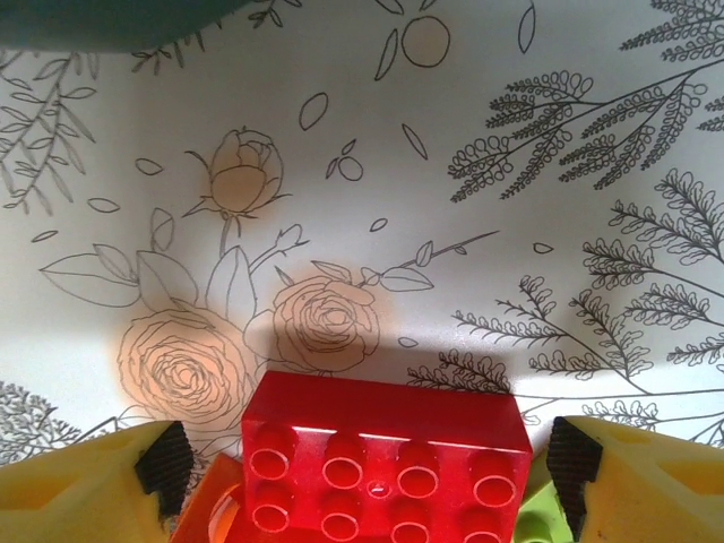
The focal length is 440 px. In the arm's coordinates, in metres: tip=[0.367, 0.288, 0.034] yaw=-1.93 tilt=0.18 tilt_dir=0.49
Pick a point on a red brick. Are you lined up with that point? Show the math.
Red brick: at (385, 471)
Going straight down, the gripper lands at: (371, 434)
Offset right in the picture ≈ 0.004 m
Offset up in the picture ≈ -0.009 m
Picture right, in the arm's axes = (cos(yaw), sin(yaw)) = (cos(-1.93), sin(-1.93)) = (-0.352, -0.936)
Picture up, in the arm's axes = (-sin(yaw), cos(yaw)) = (0.936, -0.352)
Move = offset right × picture right + offset up × picture up = 0.004 × (-0.352, -0.936) + (-0.009) × (0.936, -0.352) = (-0.010, -0.001) m
Target = tip + move = (0.367, 0.288) + (-0.010, -0.001) = (0.357, 0.287) m
Length of the move = √((-0.010)² + (-0.001)²) = 0.010 m
Lined up (within 0.02 m)? 0.010 < 0.02, so yes
